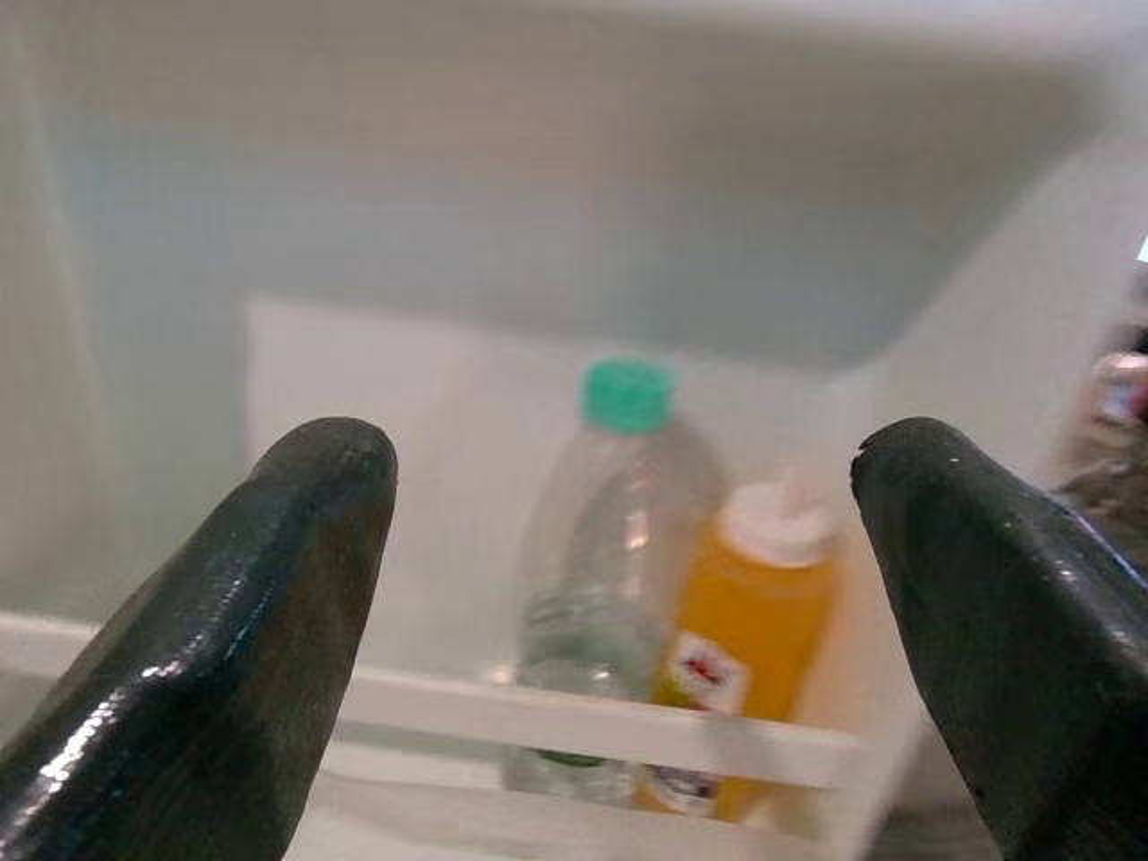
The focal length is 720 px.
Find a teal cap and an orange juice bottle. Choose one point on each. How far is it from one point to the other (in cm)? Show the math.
Teal cap: at (628, 393), depth ≈ 25.3 cm
Orange juice bottle: at (759, 591), depth ≈ 24.5 cm
Offset in the image plane ≈ 8.1 cm
Depth offset = 25.3 − 24.5 = 0.8 cm
Distance = √(offset in the image plane² + depth offset²) = √(8.1² + 0.8²) = 8.1 cm
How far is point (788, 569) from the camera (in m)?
0.242
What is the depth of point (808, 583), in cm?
24.3
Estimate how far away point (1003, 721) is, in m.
0.069
